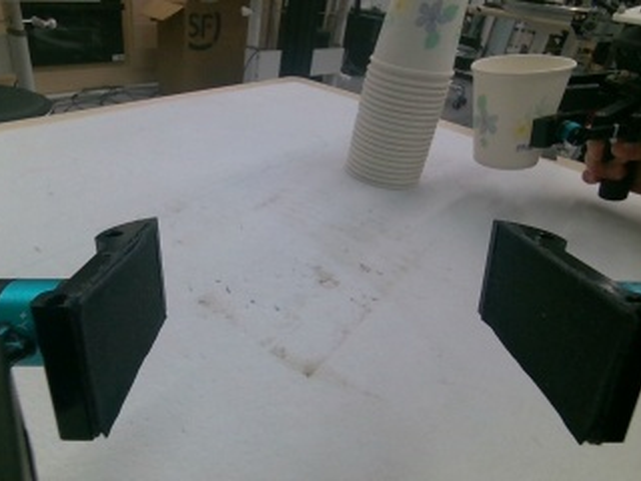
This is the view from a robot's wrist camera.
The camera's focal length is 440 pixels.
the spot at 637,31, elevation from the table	15.3 centimetres
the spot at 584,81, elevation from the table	10.8 centimetres
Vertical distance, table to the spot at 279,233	0.0 centimetres
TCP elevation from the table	9.5 centimetres
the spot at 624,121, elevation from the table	9.5 centimetres
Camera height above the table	16.0 centimetres
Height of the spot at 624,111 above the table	10.0 centimetres
